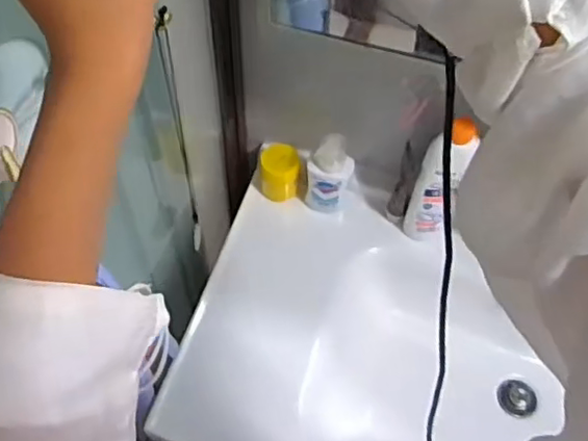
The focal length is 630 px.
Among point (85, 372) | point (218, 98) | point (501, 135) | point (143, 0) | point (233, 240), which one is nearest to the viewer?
point (143, 0)

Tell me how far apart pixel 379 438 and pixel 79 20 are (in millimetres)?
766

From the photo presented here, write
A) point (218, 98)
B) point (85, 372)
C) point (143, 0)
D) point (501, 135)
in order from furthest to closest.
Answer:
point (218, 98) > point (501, 135) > point (85, 372) > point (143, 0)

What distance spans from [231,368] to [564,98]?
2.277 ft

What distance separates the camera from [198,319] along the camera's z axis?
90.4 cm

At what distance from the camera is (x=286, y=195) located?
1.017 m

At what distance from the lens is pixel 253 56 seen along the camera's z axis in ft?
3.445

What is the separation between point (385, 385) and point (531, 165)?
0.666m

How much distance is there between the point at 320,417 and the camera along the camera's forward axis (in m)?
0.890

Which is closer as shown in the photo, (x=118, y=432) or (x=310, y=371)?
(x=118, y=432)

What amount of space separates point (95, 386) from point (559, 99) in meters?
0.237

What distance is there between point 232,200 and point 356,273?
0.860 feet

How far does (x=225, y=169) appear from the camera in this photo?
1.011 metres

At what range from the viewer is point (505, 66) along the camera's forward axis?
0.268 metres

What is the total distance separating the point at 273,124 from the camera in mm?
1068

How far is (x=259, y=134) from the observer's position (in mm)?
1099

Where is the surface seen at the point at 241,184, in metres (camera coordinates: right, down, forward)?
(-0.089, -0.061, 1.080)

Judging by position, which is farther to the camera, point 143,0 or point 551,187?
point 551,187

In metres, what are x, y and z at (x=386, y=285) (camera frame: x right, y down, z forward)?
(0.134, 0.095, 0.932)

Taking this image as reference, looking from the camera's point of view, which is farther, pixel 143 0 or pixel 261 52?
pixel 261 52

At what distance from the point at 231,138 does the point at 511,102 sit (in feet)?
2.404

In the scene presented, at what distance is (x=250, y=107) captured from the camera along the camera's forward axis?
108.8cm

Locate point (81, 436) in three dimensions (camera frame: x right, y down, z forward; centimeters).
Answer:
(-9.7, 9.9, 28.5)
